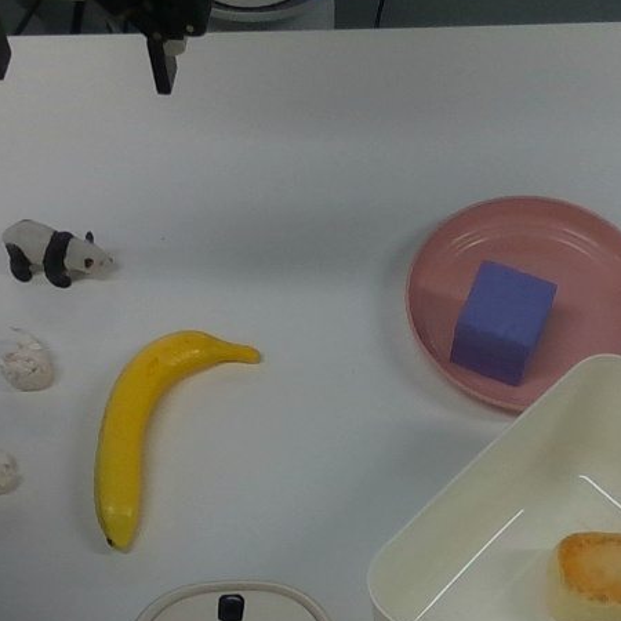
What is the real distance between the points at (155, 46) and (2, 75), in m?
0.10
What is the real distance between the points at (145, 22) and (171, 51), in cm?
2.6
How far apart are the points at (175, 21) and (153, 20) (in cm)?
1.3
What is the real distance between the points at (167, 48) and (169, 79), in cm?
2.2
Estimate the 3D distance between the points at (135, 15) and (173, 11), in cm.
2.0
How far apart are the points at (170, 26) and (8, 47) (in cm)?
10.8
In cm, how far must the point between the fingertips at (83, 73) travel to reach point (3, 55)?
4.3
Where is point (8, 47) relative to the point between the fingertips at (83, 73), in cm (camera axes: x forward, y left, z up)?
0.2, 4.1, 1.5
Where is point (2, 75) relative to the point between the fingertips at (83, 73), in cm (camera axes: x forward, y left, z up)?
-0.2, 4.4, -0.1
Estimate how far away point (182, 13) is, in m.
0.60
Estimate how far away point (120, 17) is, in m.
0.60
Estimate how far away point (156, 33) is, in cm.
61.6
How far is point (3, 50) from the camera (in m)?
0.66
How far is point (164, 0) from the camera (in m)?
0.62
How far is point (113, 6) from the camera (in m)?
0.60
